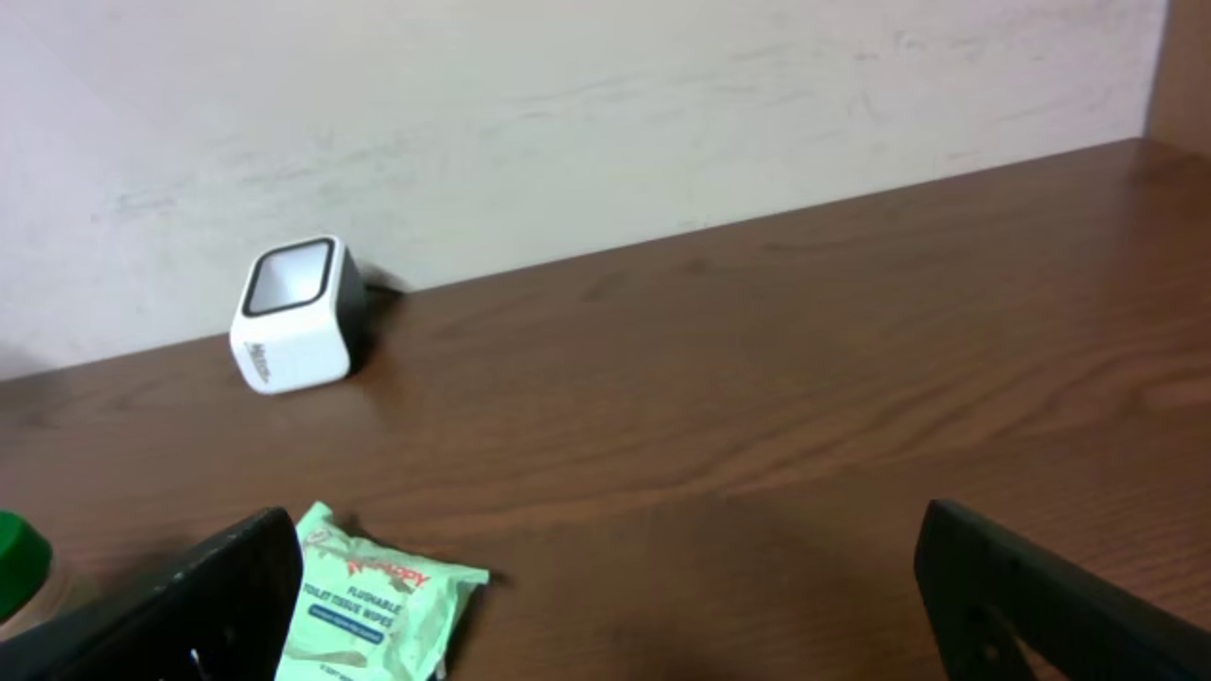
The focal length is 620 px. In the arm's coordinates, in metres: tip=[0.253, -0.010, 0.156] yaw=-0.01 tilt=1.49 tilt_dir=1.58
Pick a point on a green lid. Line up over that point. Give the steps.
Green lid: at (31, 566)
Spot straight below the gripper: below the image
Gap right in the image ≈ -0.283 m
Gap up in the image ≈ 0.122 m
Image right, in the arm's axes = (cos(yaw), sin(yaw)) = (cos(-0.01), sin(-0.01)) = (1.000, -0.010)
Image up, in the arm's axes = (-sin(yaw), cos(yaw)) = (0.010, 1.000)
Move = gap right * image right + gap up * image up = -0.283 * (1.000, -0.010) + 0.122 * (0.010, 1.000) = (-0.282, 0.125) m
New position = tip + move = (0.253, -0.010) + (-0.282, 0.125) = (-0.029, 0.115) m
Length of the move = sqrt((-0.282)^2 + 0.125^2) = 0.308 m
Already lined up (within 0.02 m)? 0.308 >= 0.02, so no
